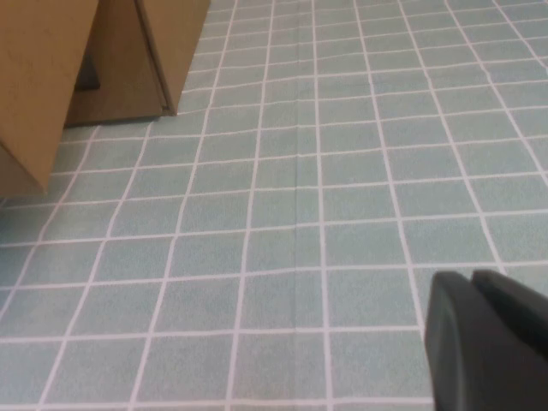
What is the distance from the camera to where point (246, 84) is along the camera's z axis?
49.3cm

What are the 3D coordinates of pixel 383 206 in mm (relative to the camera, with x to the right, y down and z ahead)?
(76, -3, 337)

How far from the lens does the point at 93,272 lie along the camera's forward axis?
32.6cm

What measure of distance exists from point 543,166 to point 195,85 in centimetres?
31.2

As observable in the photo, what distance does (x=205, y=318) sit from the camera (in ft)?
0.942

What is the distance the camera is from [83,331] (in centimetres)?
29.1

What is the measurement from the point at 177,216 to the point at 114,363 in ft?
0.379

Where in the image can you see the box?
(51,86)

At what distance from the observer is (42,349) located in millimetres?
286

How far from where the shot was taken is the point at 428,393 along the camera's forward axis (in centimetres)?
23.8

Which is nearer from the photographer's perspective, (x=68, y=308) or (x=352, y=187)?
(x=68, y=308)

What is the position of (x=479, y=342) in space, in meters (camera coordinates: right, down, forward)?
(0.030, 0.019, 0.073)

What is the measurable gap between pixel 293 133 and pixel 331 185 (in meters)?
0.077

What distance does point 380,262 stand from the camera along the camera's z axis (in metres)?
0.301

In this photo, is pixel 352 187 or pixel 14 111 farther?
pixel 352 187

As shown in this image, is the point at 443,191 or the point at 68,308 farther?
the point at 443,191

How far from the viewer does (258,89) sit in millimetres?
481

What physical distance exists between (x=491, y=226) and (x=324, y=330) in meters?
0.123
